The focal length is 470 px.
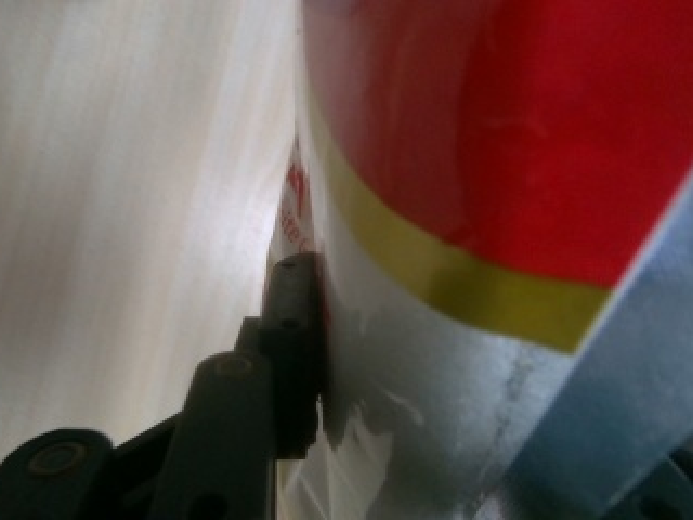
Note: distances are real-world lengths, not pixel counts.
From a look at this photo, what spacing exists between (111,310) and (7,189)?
6.7cm

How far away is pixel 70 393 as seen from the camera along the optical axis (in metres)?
0.19

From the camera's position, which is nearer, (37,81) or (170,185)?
(37,81)

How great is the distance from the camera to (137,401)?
0.22 metres

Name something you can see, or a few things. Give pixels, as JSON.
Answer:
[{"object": "bag", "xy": [533, 131]}]

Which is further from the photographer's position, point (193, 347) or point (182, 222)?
point (193, 347)

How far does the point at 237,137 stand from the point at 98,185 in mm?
88

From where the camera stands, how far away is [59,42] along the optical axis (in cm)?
15.5

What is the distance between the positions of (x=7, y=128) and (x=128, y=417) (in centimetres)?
13.8

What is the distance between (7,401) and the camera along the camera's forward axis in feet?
0.53

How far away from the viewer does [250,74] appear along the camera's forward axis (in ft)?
0.82

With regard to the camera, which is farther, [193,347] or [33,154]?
[193,347]

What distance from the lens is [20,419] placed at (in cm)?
16.8

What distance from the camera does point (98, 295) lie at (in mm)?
190

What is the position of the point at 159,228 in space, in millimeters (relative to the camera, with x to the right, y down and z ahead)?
(-86, -14, 212)

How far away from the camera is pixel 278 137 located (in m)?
0.28

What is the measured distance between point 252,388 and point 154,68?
174mm

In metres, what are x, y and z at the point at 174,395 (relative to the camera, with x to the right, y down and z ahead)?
(-0.091, 0.072, 0.244)
